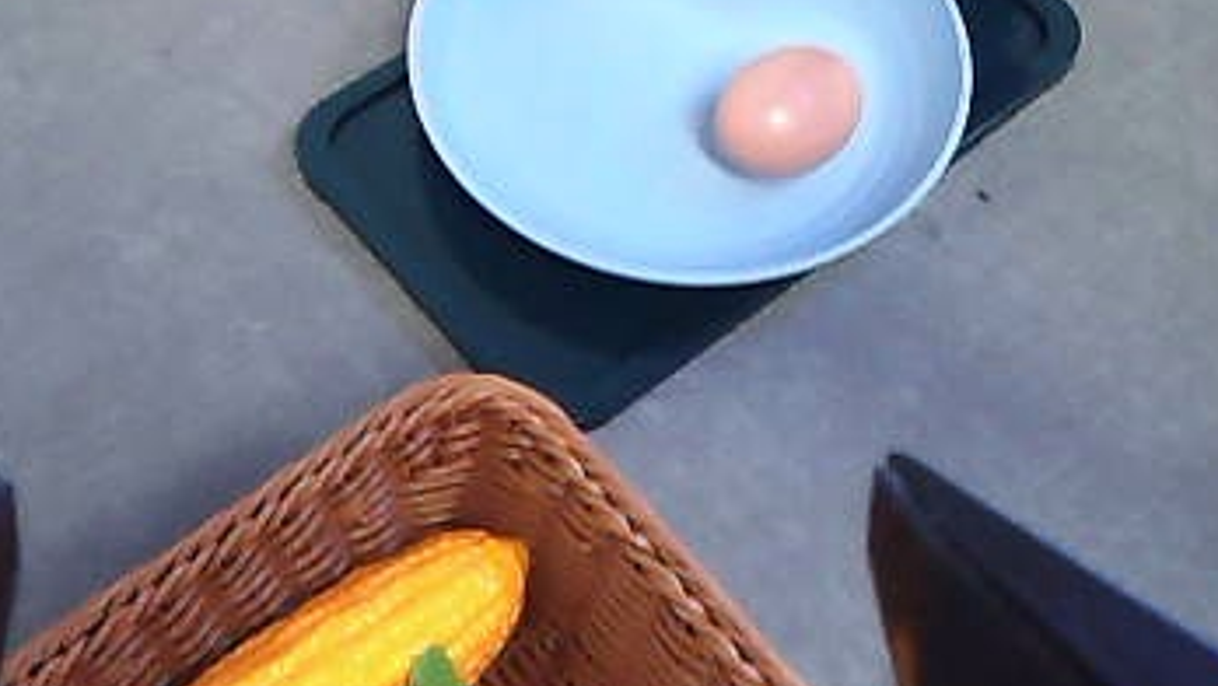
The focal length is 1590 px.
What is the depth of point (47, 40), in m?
0.65
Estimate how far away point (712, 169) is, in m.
0.58
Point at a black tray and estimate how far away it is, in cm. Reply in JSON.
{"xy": [551, 323], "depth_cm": 54.7}
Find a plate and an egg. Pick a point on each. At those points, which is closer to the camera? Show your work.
Plate: pixel (582, 19), depth ≈ 62.8 cm
Egg: pixel (785, 113), depth ≈ 56.9 cm
Depths: 56.9 < 62.8
Answer: egg
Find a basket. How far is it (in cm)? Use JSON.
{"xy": [628, 649], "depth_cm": 44.7}
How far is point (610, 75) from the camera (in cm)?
61.0
